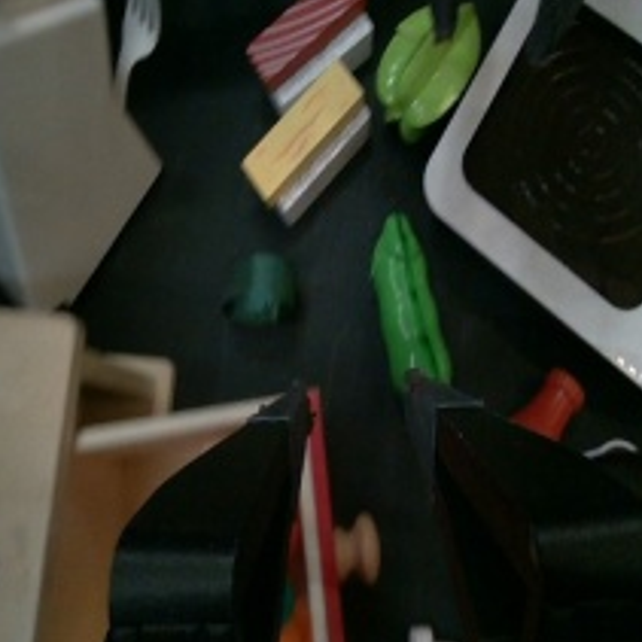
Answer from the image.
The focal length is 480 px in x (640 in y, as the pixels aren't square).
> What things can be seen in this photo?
There are a white fork, a red block and a yellow block with pale bases, green toy food, a small dark green object, a red object, a wooden drawer with a round knob, and a pale-rimmed item with a dark centre.
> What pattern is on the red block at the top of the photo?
Pale stripes
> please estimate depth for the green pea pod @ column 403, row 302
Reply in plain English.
The green pea pod @ column 403, row 302 sits about 10.4 in away.
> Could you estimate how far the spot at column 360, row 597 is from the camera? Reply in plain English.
Looks like 10.3 in.
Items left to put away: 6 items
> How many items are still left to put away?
6 items
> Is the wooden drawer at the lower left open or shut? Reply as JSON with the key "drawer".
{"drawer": "open"}
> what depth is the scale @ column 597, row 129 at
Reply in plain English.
The depth is 10.8 in.
